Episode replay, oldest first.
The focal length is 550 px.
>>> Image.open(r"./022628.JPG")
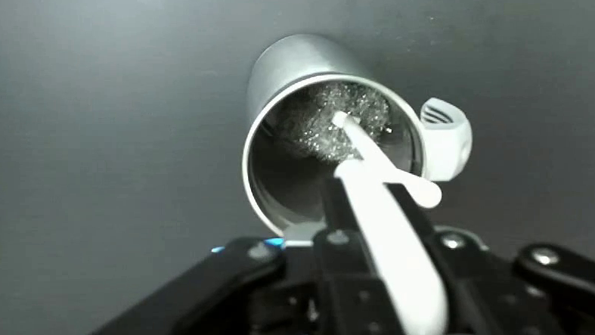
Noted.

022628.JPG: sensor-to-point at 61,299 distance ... 51.8 cm
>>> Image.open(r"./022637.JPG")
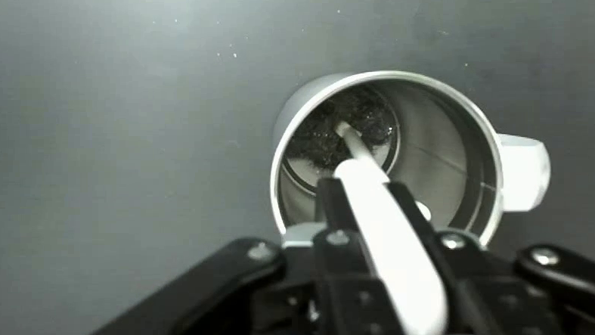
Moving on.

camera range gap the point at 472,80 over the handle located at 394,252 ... 29.5 cm
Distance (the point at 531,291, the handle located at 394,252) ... 3.3 cm
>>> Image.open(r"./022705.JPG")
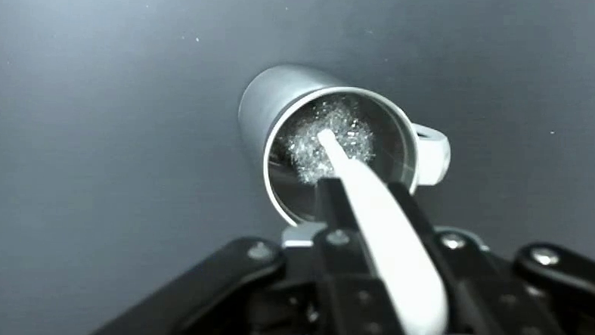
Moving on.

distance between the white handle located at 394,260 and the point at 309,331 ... 2.5 cm
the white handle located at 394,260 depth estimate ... 12.8 cm
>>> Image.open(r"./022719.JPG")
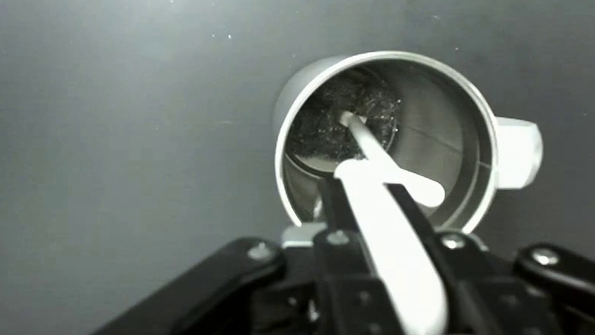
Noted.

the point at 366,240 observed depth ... 13.3 cm
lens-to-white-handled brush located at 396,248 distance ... 13.1 cm
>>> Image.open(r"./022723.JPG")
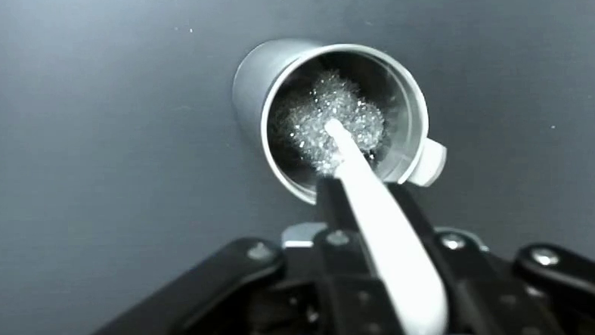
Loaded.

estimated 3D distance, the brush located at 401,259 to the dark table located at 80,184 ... 42.5 cm
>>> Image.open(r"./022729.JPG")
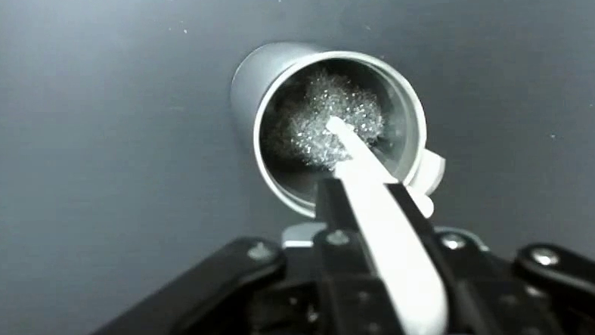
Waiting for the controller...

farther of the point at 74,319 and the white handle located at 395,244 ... the point at 74,319
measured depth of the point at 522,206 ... 54.8 cm
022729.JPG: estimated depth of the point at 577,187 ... 55.2 cm
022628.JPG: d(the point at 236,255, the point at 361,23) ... 37.3 cm
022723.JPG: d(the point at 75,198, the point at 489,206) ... 39.2 cm
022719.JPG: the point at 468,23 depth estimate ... 42.9 cm
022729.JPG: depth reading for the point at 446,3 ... 49.5 cm
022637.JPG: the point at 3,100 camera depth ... 42.5 cm
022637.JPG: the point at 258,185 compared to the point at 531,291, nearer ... the point at 531,291
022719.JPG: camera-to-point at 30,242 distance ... 44.9 cm
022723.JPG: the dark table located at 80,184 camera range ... 49.0 cm
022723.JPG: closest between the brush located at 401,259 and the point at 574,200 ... the brush located at 401,259
